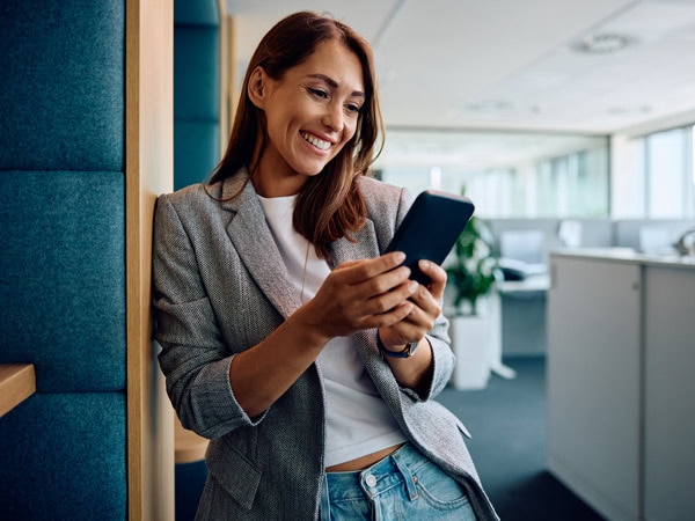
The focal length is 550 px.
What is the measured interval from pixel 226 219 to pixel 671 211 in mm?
8608

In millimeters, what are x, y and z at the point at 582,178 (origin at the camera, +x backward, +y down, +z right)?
(-9250, -1370, 3936)

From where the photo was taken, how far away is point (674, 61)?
16.4 feet

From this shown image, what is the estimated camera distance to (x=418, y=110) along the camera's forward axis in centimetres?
725

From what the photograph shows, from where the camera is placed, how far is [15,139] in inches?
27.7

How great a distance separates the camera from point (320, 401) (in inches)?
31.8

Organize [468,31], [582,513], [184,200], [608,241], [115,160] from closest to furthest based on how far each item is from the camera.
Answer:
1. [115,160]
2. [184,200]
3. [582,513]
4. [468,31]
5. [608,241]

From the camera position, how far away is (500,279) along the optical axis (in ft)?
16.1

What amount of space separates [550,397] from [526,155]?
8843mm

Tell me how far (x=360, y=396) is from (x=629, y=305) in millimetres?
1693

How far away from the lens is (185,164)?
7.73ft

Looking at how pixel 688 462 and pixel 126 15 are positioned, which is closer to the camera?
pixel 126 15

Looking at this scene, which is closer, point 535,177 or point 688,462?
point 688,462

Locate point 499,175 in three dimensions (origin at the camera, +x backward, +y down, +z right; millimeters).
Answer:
(-12773, -1973, 3529)

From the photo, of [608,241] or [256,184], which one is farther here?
[608,241]

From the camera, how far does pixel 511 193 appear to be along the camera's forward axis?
40.8 ft

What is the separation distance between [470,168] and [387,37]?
9.47 meters

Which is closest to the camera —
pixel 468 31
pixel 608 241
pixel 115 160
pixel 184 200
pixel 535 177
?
pixel 115 160

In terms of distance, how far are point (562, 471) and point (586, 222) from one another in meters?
3.49

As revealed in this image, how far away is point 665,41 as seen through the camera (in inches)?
174

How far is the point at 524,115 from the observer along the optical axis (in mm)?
7414

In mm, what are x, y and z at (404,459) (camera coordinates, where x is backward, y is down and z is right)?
(-861, 310, 90)

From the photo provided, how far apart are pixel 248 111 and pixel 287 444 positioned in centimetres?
57
